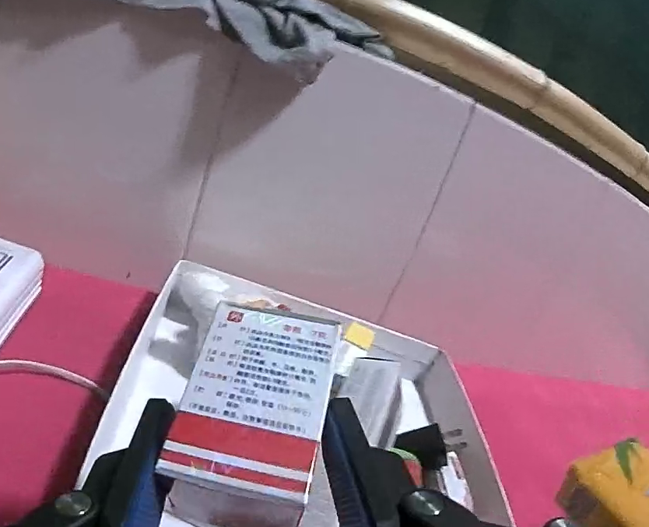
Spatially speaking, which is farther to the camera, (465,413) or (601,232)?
(601,232)

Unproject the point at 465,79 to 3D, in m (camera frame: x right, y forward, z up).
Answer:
(0.133, 0.403, 0.167)

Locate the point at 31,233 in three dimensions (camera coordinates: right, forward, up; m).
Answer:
(-0.243, 0.346, 0.028)

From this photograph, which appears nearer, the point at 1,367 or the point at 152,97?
the point at 1,367

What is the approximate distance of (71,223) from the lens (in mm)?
351

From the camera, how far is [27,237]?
34.6 centimetres

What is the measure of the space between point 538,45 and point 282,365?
0.663 metres

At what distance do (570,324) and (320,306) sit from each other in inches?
13.12

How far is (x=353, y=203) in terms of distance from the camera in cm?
40.0

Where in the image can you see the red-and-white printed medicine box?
(254, 394)

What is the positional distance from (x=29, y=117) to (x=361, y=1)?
0.910 ft

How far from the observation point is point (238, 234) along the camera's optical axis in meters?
0.390

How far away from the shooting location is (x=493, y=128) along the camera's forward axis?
0.396 m

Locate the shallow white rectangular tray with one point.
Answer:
(129, 386)

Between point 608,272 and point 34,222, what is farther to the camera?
point 608,272

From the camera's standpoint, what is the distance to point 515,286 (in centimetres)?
47.9

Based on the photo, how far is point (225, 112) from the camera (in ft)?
1.124

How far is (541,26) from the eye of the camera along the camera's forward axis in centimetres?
56.9

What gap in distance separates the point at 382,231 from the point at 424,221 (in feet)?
0.132
